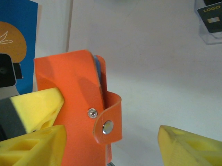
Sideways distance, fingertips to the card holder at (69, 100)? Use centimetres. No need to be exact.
4 cm to the left
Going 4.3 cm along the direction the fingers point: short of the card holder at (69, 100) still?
no
